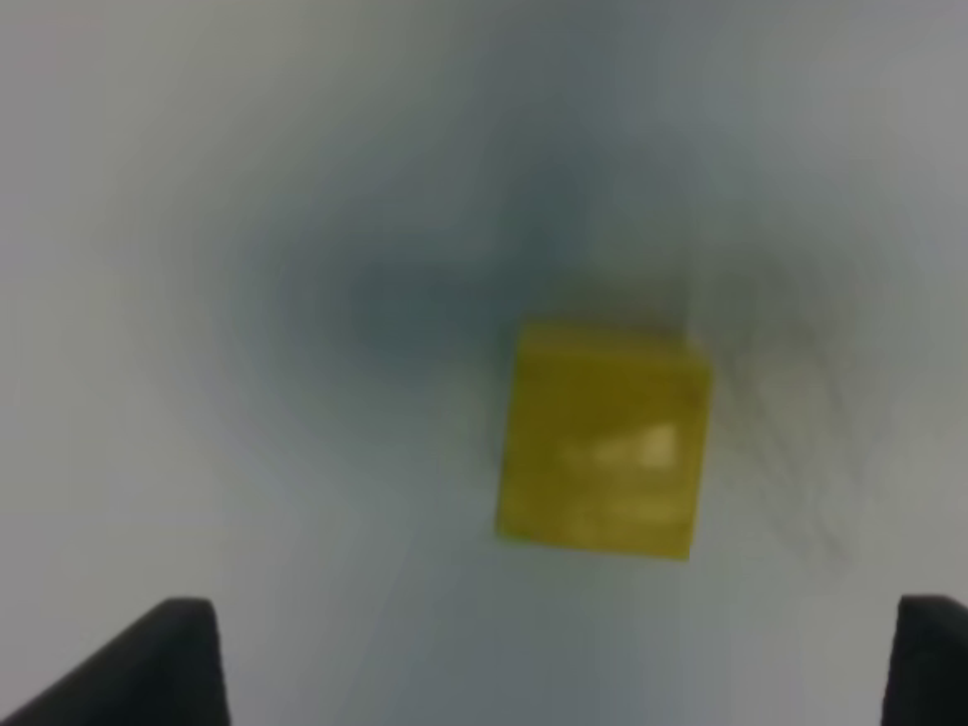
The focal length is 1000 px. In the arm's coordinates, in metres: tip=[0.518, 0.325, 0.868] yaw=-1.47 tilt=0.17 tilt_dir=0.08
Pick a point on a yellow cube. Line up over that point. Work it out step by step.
Yellow cube: pixel (609, 405)
Going straight down, the gripper lands at: (553, 449)
Error right in the picture ≈ 0.011 m
Error up in the picture ≈ 0.008 m
Picture right, in the arm's axes = (cos(yaw), sin(yaw)) = (cos(-1.47), sin(-1.47)) = (0.101, -0.995)
Picture up, in the arm's axes = (-sin(yaw), cos(yaw)) = (0.995, 0.101)
Move = error right × picture right + error up × picture up = 0.011 × (0.101, -0.995) + 0.008 × (0.995, 0.101) = (0.009, -0.010) m
Goal = tip + move = (0.518, 0.325) + (0.009, -0.010) = (0.527, 0.315) m
Length of the move = √(0.009² + (-0.010)²) = 0.013 m
Already lined up (within 0.02 m)? 0.013 < 0.02, so yes
